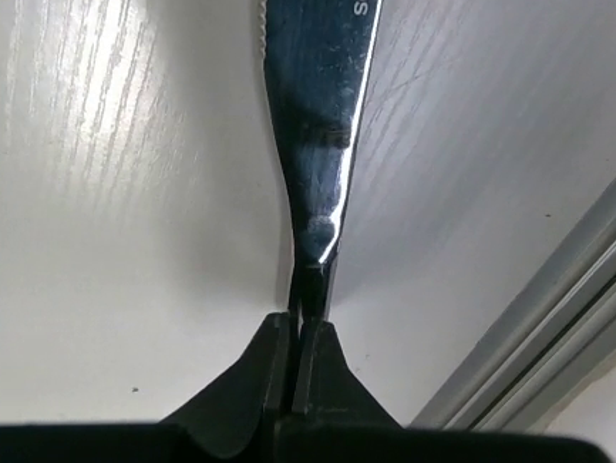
distance between the knife at x=323, y=93 and the spot at x=588, y=401: 0.155 m
larger camera distance the spot at x=434, y=12 or the spot at x=320, y=302: the spot at x=320, y=302
camera range gap the spot at x=152, y=251 over the knife at x=323, y=93: 0.027 m
the spot at x=158, y=181 observed depth: 0.126 m
camera depth of the spot at x=588, y=401: 0.194 m
the spot at x=121, y=354 depth: 0.161 m
the spot at x=547, y=328 distance to camera: 0.177 m
estimated 3D distance, the spot at x=547, y=328 to the spot at x=434, y=12: 0.113 m
